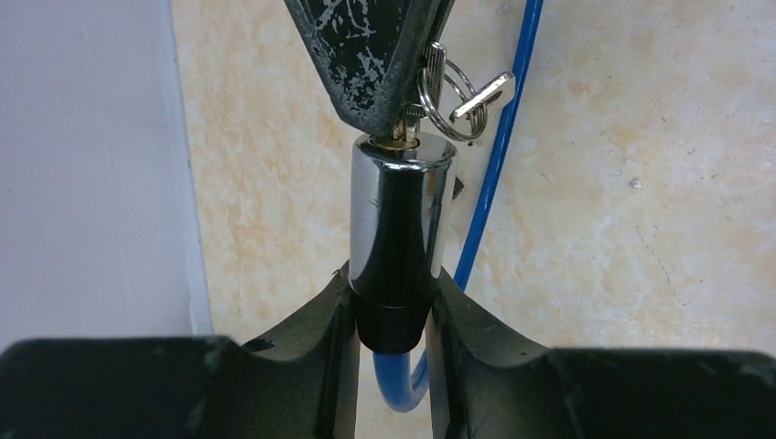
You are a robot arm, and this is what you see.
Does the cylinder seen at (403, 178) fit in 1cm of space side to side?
No

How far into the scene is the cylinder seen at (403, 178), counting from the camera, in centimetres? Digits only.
9.1

